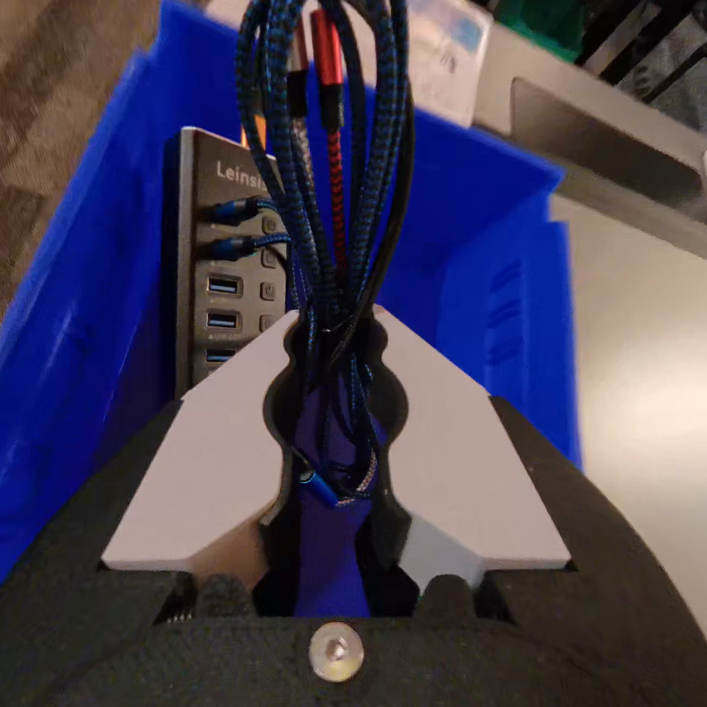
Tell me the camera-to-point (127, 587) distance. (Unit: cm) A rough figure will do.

6

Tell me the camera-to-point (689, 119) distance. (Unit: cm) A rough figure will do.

251

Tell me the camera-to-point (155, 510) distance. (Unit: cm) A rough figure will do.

7

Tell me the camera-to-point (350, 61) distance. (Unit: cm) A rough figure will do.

10

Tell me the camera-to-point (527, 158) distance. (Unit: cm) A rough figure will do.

24

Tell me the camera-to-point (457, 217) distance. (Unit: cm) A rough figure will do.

28

